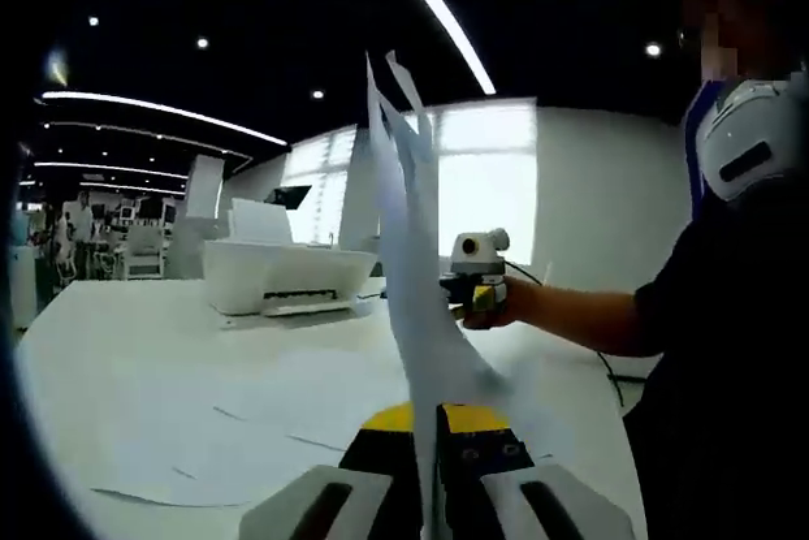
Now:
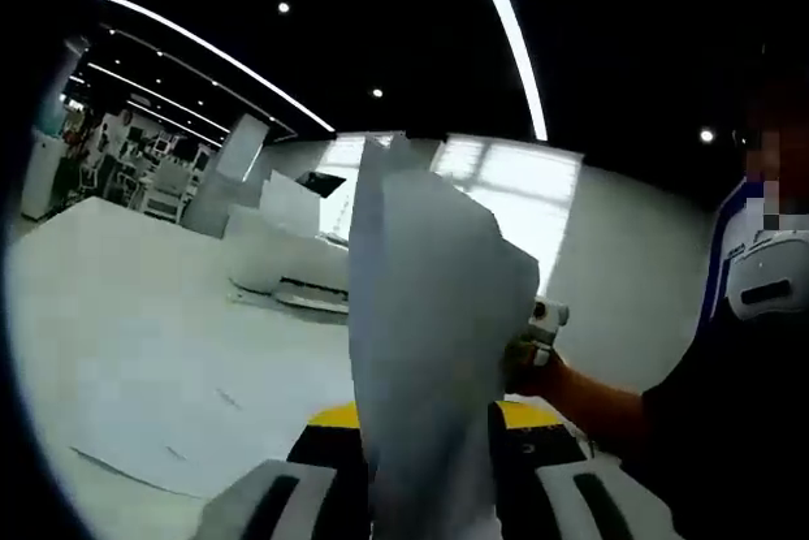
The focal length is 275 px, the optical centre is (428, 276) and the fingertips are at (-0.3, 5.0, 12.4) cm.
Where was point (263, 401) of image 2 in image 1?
[263, 409]
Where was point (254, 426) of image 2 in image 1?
[257, 433]
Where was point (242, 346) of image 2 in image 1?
[237, 366]
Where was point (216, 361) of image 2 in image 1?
[214, 385]
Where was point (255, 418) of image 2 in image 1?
[260, 427]
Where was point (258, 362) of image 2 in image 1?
[254, 376]
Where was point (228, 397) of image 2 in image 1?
[228, 413]
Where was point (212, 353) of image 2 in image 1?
[209, 379]
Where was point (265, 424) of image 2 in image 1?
[268, 429]
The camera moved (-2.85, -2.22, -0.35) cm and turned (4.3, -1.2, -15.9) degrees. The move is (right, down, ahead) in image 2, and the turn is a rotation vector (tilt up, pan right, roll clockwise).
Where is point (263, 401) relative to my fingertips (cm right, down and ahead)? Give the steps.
In image 1: (263, 409)
Lens distortion: too large to triangulate
Depth ~ 19.8 cm
Right of the camera ~ -15.1 cm
Down from the camera ~ 11.4 cm
Offset = (right, down, depth) - fingertips = (-15.1, 11.4, 19.8) - (-0.3, 5.0, 12.4) = (-14.8, 6.4, 7.4) cm
Would the fingertips close on that exact spot? no
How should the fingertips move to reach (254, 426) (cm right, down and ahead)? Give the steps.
In image 1: (257, 433)
Lens distortion: too large to triangulate
Depth ~ 16.1 cm
Right of the camera ~ -13.9 cm
Down from the camera ~ 11.9 cm
Offset = (right, down, depth) - fingertips = (-13.9, 11.9, 16.1) - (-0.3, 5.0, 12.4) = (-13.6, 6.9, 3.7) cm
Would the fingertips close on that exact spot? no
